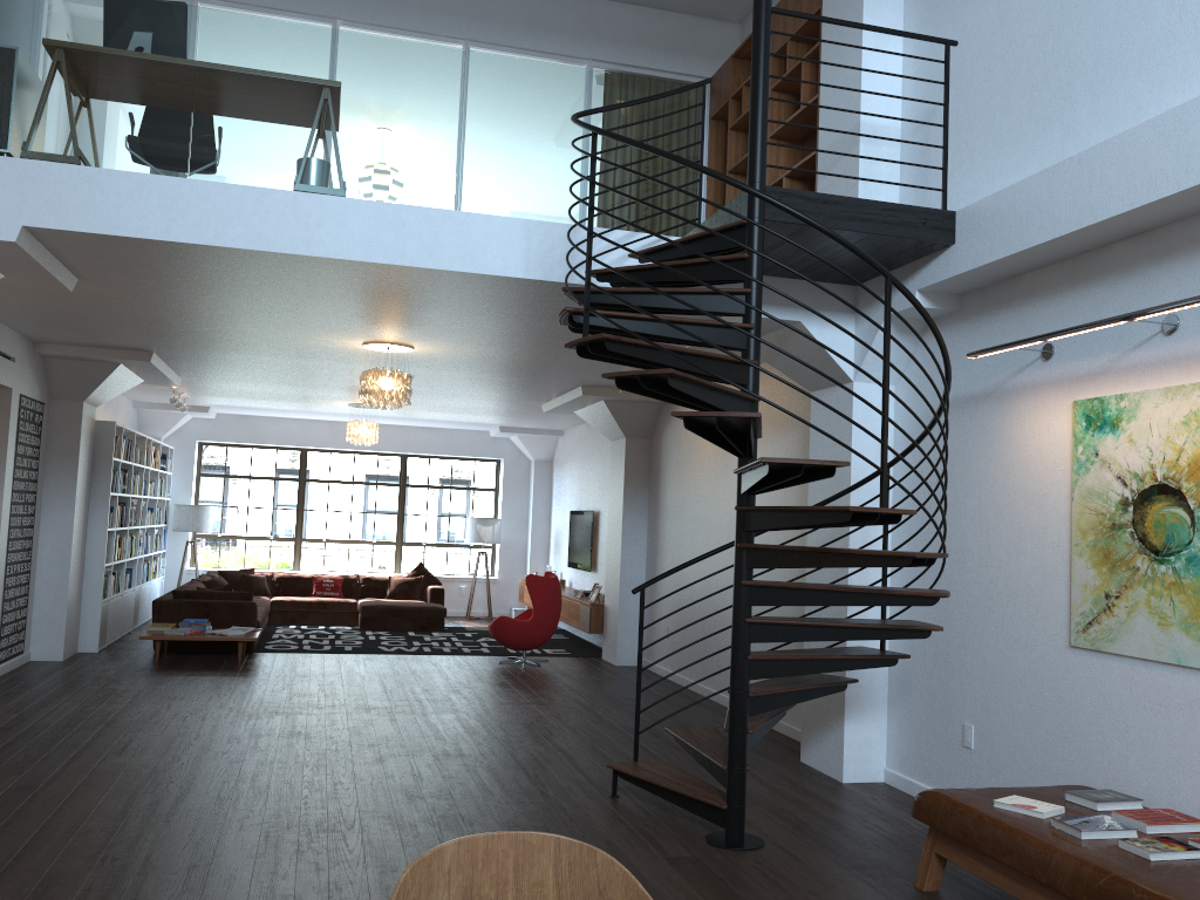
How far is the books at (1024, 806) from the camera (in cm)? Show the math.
Opposite edges: (995, 799), (1062, 814)
Real size ≈ 28.6 cm
Size in the image = √((1062 − 995)² + (814 − 799)²) = 69 px
Focal length ≈ 1040 px
Distance = focal length × real size / size in the image = 1040 × 28.6 / 69 = 431.1 cm
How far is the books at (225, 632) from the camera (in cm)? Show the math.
Opposite edges: (206, 631), (249, 632)
Real size ≈ 44.3 cm
Size in the image = √((249 − 206)² + (632 − 631)²) = 43 px
Distance = focal length × real size / size in the image = 1040 × 44.3 / 43 = 1071.4 cm
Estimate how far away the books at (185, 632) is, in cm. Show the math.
Opposite edges: (165, 631), (205, 631)
Real size ≈ 41.1 cm
Size in the image = 205 − 165 = 40 px
Distance = focal length × real size / size in the image = 1040 × 41.1 / 40 = 1068.6 cm
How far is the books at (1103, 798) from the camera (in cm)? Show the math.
Opposite edges: (1065, 799), (1142, 799)
Real size ≈ 32.8 cm
Size in the image = 1142 − 1065 = 77 px
Distance = focal length × real size / size in the image = 1040 × 32.8 / 77 = 443.0 cm
